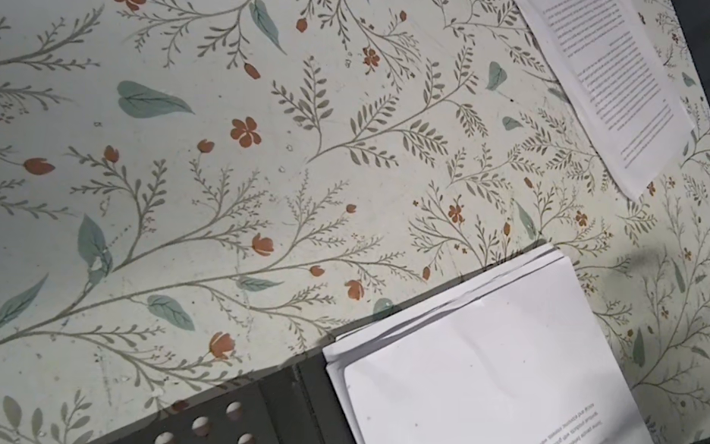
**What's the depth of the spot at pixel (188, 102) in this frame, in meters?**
about 0.296 meters

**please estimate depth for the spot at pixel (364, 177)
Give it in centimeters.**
about 33.0 centimeters

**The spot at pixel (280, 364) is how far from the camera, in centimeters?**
about 27.2 centimeters

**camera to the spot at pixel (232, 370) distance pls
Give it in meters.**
about 0.262 meters

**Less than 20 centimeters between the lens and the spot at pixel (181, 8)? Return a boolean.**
false

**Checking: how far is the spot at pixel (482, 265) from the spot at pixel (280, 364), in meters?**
about 0.156 meters

